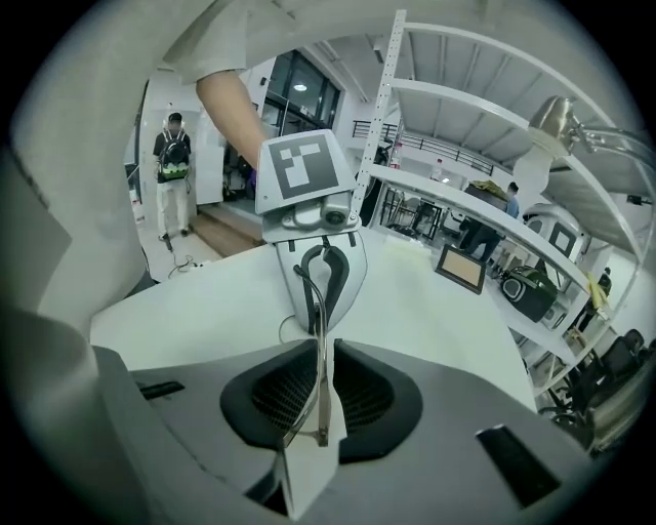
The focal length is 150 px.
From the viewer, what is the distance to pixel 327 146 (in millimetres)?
114

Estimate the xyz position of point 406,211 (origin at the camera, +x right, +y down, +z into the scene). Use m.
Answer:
(2.103, -1.349, 3.782)

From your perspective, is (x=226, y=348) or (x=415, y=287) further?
(x=415, y=287)

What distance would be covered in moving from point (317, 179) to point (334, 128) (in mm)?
6932

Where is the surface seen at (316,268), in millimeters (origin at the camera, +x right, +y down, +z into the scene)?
(-22, 11, 287)

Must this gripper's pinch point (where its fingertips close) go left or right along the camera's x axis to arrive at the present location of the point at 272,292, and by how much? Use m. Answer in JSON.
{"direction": "left", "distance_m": 0.074}

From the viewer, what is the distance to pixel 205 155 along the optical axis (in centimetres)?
186.1

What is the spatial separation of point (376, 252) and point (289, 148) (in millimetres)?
368

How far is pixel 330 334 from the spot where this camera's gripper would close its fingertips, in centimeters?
8.1

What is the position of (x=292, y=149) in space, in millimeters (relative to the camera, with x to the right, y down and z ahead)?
(-29, -94, 110)

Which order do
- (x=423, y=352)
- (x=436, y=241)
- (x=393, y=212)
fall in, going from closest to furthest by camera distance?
(x=423, y=352) → (x=436, y=241) → (x=393, y=212)

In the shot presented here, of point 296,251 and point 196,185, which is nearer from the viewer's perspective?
point 296,251

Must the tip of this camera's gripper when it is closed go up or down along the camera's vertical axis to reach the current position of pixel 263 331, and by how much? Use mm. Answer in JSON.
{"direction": "down", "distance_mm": 26}

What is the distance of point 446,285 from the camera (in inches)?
13.51

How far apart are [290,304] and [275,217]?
116mm

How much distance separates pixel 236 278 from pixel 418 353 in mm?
284

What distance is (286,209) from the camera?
0.481 feet

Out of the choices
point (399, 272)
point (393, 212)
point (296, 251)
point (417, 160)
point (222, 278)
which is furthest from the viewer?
point (393, 212)

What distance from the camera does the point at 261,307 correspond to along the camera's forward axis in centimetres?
18.9

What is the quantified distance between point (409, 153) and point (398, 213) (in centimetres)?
346.4

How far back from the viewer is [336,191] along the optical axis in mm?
124

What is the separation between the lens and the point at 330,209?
0.125 meters

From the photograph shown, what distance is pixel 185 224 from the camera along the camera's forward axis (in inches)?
72.35

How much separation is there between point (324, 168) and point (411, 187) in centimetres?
59.8

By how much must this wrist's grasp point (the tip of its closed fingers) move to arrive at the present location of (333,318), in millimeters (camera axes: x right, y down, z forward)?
(13, 3, 41)

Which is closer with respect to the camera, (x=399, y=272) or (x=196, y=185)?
(x=399, y=272)

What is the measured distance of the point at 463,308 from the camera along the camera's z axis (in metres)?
0.270
